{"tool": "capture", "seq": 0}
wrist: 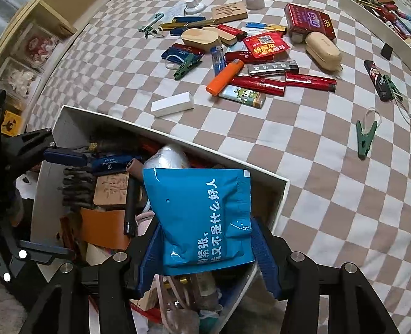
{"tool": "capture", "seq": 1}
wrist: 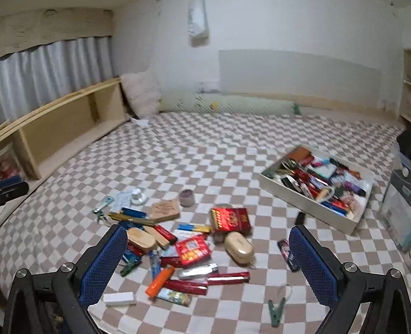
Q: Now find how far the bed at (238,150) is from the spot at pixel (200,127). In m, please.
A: Just about 0.347 m.
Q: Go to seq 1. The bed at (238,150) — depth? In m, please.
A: 0.740 m from the camera.
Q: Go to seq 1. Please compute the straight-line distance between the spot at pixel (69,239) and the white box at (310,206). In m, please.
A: I'd say 0.647 m.
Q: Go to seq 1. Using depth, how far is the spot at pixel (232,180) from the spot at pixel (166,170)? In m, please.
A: Just about 0.246 m.
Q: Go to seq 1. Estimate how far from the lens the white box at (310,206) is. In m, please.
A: Somewhere near 0.420 m.
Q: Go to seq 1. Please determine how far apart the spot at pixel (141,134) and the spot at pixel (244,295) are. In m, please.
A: Close to 0.904 m.
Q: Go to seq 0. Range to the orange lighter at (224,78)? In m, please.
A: The depth is 0.261 m.
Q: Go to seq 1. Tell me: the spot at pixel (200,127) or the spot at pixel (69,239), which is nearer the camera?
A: The nearer one is the spot at pixel (69,239).
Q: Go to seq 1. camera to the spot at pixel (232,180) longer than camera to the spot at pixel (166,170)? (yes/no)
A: no
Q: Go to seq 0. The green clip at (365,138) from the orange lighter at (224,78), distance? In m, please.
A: Looks like 0.216 m.
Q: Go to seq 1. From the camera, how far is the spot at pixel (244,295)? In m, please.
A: Estimated at 0.283 m.
